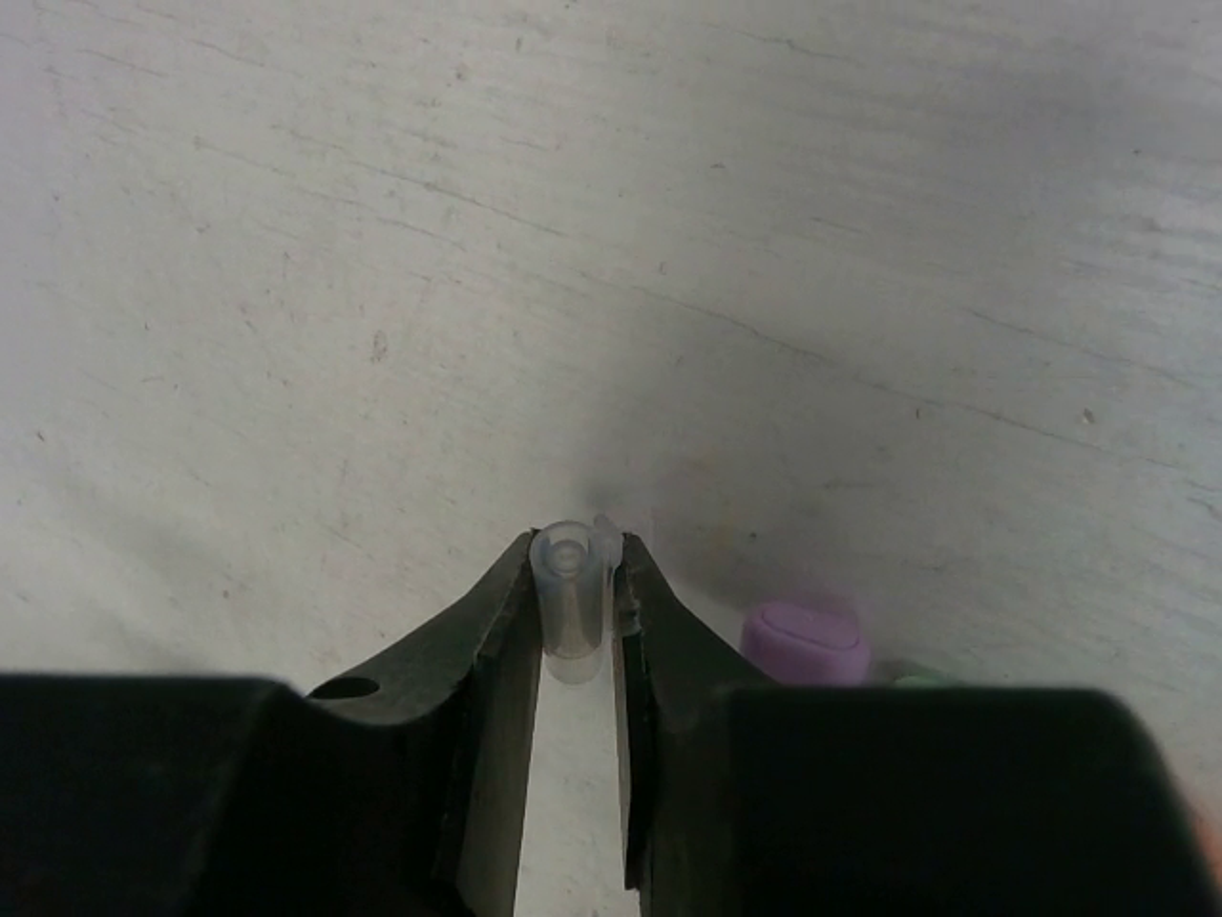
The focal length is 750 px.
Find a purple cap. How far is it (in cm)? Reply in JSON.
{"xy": [802, 640], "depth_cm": 13.6}
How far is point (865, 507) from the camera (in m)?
0.139
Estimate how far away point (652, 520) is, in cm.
16.1
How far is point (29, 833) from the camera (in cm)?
3.1
